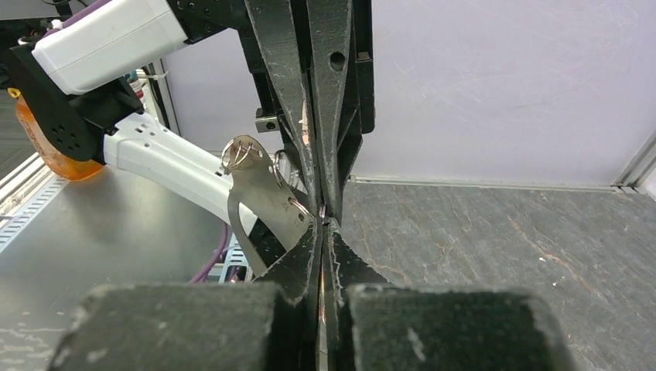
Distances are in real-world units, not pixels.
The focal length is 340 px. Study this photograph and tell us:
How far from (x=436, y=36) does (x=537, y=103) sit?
256mm

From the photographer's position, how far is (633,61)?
600 mm

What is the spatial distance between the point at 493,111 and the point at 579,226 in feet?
0.872

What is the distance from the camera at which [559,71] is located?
61.4 cm

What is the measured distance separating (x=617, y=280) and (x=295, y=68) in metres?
0.624

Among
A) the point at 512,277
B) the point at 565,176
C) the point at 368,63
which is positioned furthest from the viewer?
the point at 565,176

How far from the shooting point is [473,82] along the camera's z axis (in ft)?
2.073

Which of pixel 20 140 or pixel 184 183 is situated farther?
pixel 20 140

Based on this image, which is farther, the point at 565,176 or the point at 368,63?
the point at 565,176

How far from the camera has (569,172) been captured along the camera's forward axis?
76.0 centimetres

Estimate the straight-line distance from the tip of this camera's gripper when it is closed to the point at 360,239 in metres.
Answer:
0.422

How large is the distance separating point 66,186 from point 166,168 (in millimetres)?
385

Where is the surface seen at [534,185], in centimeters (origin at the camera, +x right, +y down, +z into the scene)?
(44.0, -0.1, 70.3)

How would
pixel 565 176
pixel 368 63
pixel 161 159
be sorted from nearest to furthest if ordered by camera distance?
pixel 368 63 → pixel 161 159 → pixel 565 176

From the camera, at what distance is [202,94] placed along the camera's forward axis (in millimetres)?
655

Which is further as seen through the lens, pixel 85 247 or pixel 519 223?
pixel 519 223

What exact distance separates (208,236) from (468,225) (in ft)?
1.479

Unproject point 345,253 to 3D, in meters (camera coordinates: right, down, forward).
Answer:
(0.006, 0.020, 0.100)

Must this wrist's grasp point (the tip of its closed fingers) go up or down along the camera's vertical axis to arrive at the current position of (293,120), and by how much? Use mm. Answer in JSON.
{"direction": "up", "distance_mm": 49}

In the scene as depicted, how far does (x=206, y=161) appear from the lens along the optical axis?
0.400 metres

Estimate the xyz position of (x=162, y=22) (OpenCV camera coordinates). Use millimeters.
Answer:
(-131, -131, 264)

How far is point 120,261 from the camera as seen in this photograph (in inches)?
19.64

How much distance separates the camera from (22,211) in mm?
565

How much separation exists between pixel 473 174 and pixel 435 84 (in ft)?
0.815

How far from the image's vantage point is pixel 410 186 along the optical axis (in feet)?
2.214

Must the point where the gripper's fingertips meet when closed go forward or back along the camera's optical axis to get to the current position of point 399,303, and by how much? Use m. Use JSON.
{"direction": "back", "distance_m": 0.117}

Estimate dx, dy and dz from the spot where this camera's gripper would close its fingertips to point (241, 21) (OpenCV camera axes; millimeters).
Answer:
(-43, -104, 25)
